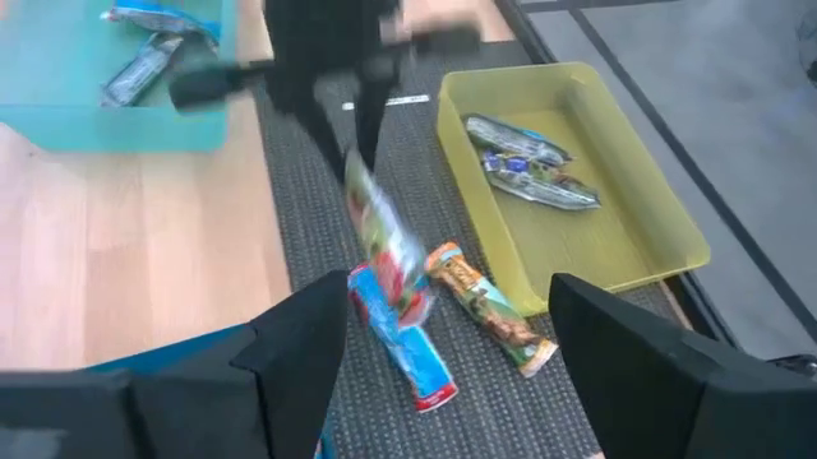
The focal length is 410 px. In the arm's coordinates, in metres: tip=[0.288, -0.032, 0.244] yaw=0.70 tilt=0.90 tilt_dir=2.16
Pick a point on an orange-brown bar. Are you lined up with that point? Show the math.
Orange-brown bar: pixel (488, 306)
Spot straight below the gripper: (377, 412)
Error right in the image ≈ 0.090 m
Error up in the image ≈ 0.084 m
Image right, in the arm's axes = (cos(yaw), sin(yaw)) = (cos(0.70), sin(0.70)) = (0.765, 0.644)
Image up, in the arm's axes = (-sin(yaw), cos(yaw)) = (-0.644, 0.765)
Move = error right × image right + error up × image up = 0.090 × (0.765, 0.644) + 0.084 × (-0.644, 0.765) = (0.015, 0.122) m
Goal = tip + move = (0.288, -0.032) + (0.015, 0.122) = (0.303, 0.090) m
Distance to move = √(0.015² + 0.122²) = 0.123 m
Lined up (within 0.02 m)? 0.123 ≥ 0.02, so no
